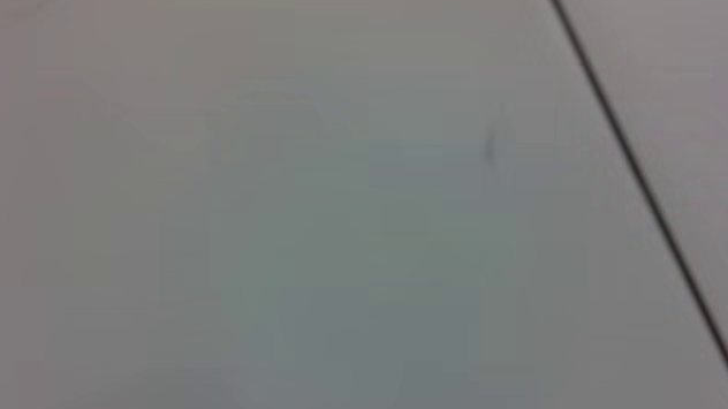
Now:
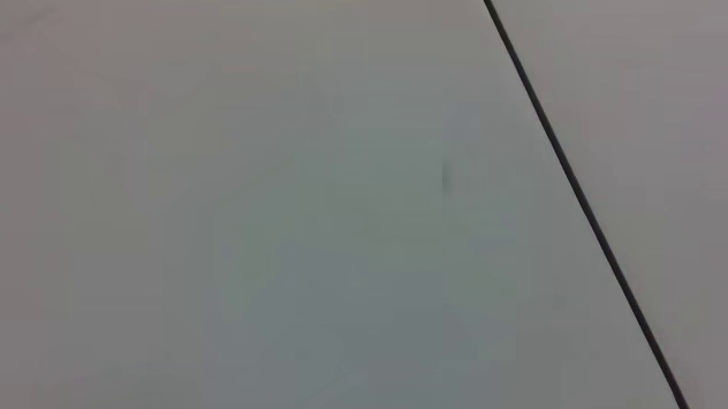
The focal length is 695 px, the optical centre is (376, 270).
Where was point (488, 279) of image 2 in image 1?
[536, 255]
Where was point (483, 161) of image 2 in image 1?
[530, 132]
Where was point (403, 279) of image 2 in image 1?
[446, 256]
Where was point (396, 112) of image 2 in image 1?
[438, 82]
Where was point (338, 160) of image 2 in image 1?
[376, 133]
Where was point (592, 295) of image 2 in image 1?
[648, 272]
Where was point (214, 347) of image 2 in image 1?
[251, 326]
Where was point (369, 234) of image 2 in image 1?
[409, 209]
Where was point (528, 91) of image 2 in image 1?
[578, 58]
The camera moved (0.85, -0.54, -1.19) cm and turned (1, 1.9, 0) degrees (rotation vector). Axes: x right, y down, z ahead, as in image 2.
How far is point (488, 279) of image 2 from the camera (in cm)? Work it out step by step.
Same point in image 1: (536, 255)
Lens distortion: small
With the camera's turn undone = (536, 255) rotated by (-1, -1.9, 0) degrees = (512, 267)
Parallax in x = 512 - 488 = 24 px
Pixels from centre = 512 - 376 = 136 px
Depth = (focal length * move right - pixels from centre * move ahead) / parallax = (695 * 0.85 - 136 * (-1.19)) / 24 = (590.75 - (-161.84)) / 24 = 752.59 / 24 = 31.4 cm
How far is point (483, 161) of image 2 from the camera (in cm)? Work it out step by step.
Same point in image 1: (530, 132)
Lens distortion: small
With the camera's turn undone = (530, 132) rotated by (-1, -1.9, 0) degrees = (506, 145)
Parallax in x = 506 - 483 = 23 px
Pixels from centre = 506 - 376 = 130 px
Depth = (focal length * move right - pixels from centre * move ahead) / parallax = (695 * 0.85 - 130 * (-1.19)) / 23 = (590.75 - (-154.7)) / 23 = 745.45 / 23 = 32.4 cm
